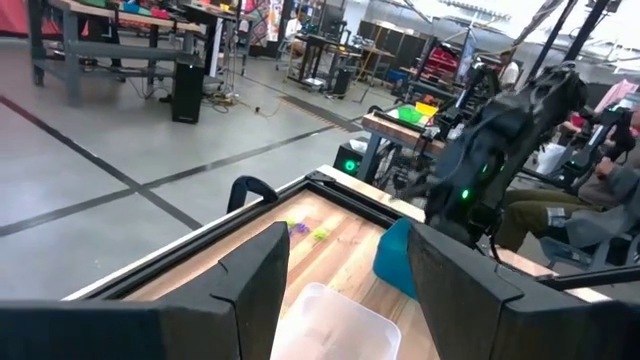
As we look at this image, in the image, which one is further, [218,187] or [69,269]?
[218,187]

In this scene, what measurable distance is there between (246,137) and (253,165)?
626 mm

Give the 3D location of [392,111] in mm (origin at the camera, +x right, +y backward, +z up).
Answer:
(434, -1996, 439)

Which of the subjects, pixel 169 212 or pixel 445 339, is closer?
pixel 445 339

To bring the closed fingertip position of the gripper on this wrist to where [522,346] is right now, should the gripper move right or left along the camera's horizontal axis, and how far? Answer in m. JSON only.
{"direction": "right", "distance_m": 0.024}

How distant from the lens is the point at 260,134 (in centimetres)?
348.1

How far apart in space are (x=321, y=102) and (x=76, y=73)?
332.2cm

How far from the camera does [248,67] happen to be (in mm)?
6130

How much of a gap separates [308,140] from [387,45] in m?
2.579

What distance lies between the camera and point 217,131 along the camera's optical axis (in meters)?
3.248

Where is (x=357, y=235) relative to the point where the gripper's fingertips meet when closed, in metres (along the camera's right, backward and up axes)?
(0.062, -0.552, -0.088)

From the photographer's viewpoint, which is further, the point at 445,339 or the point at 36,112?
the point at 36,112

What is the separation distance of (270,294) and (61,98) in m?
3.762

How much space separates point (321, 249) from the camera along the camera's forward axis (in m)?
0.587

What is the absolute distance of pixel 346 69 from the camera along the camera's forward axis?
5.542m

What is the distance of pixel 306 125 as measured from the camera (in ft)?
13.712

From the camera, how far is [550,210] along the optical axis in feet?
5.232

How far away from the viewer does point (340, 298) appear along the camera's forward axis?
1.331 ft

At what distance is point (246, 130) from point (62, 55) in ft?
6.021

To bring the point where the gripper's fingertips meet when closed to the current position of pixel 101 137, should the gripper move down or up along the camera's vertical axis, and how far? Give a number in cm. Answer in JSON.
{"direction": "up", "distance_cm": 37.1}

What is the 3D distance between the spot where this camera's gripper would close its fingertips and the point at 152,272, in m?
0.407

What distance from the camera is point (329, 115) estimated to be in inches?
190.91

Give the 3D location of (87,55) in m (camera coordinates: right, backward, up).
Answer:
(-2.099, -2.868, 1.139)

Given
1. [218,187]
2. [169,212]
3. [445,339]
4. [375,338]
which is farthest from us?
[218,187]

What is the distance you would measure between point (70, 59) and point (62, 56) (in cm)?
46.2

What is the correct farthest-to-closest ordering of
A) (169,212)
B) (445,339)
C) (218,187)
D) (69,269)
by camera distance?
1. (218,187)
2. (169,212)
3. (69,269)
4. (445,339)

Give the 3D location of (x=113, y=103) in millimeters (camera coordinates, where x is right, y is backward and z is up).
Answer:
(-2037, -3137, 774)
